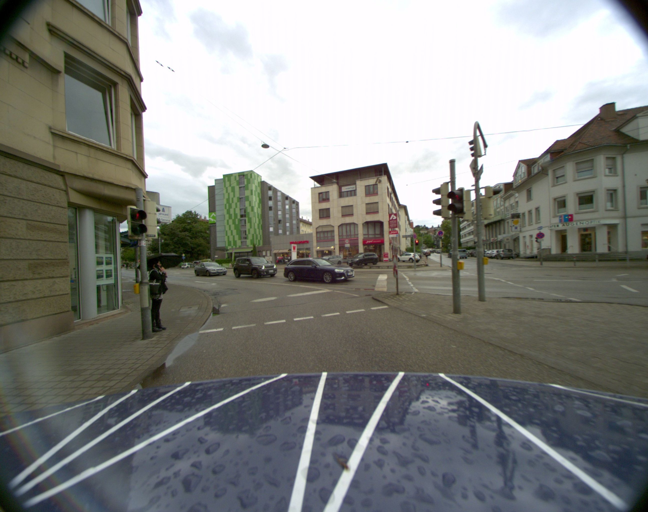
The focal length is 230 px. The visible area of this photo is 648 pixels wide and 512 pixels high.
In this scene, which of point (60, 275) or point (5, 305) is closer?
point (5, 305)

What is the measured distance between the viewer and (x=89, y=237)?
578 cm

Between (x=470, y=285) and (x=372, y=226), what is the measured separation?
30184 millimetres

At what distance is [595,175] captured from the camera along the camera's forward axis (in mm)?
22491

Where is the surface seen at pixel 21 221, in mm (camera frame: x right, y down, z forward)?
(-5817, -715, 4353)

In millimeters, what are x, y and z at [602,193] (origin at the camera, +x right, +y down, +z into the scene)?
(27020, -6283, 22167)

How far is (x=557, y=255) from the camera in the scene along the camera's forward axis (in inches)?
983

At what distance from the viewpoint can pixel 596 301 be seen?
6632 millimetres

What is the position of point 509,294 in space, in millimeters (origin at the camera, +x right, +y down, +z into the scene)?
(6612, 1299, 8183)

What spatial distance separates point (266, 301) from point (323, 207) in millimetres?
34193

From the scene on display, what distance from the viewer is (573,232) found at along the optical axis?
2368 centimetres

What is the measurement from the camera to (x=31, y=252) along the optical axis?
4.50 meters

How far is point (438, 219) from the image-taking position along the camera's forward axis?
5402 mm

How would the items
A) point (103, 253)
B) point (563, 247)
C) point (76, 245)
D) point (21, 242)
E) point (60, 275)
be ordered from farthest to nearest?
point (563, 247) → point (103, 253) → point (76, 245) → point (60, 275) → point (21, 242)

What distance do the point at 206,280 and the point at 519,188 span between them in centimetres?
4408

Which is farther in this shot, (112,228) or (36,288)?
(112,228)

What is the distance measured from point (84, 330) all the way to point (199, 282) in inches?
499

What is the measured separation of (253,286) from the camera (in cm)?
1360

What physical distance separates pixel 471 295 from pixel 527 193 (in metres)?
36.6

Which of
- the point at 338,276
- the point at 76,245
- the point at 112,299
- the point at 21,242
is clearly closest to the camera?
the point at 21,242

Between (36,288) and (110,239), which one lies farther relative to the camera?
(110,239)

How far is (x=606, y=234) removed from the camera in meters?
22.2

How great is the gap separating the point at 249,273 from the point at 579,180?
33739 mm
